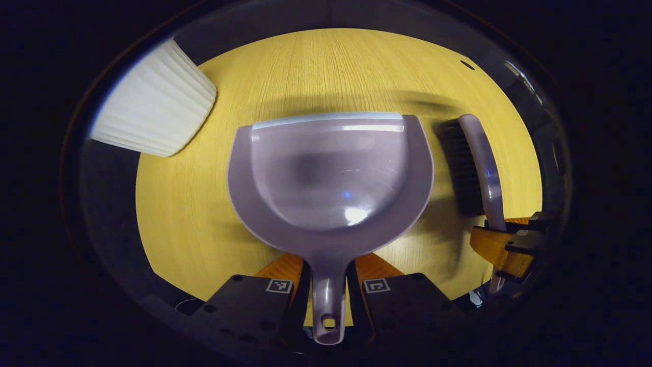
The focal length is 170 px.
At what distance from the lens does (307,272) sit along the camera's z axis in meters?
0.104

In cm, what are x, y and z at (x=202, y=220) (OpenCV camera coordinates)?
(-16.8, 5.3, 17.2)

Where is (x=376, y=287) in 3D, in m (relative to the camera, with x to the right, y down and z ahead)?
(0.027, 0.061, 0.069)

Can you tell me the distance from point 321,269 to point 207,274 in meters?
0.200

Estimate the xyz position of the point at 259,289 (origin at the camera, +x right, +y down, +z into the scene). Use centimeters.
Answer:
(-3.6, 6.3, 6.6)

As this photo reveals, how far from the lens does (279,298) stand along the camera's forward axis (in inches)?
2.39

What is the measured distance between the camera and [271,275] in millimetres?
90

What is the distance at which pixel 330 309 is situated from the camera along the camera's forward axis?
90 millimetres

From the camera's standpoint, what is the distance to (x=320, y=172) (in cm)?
16.2

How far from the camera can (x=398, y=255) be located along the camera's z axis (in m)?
0.159

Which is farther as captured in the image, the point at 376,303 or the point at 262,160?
the point at 262,160

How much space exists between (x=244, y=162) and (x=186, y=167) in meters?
0.137

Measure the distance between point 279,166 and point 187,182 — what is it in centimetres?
16.3

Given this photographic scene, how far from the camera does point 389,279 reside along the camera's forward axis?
0.075 m

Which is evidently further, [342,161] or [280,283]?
[342,161]

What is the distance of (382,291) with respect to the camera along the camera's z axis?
0.065 meters

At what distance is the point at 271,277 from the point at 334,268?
0.046m

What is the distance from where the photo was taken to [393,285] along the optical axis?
0.068 m

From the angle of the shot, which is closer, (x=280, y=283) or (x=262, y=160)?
(x=280, y=283)

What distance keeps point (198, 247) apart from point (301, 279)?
0.619 feet

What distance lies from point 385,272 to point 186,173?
28.5cm
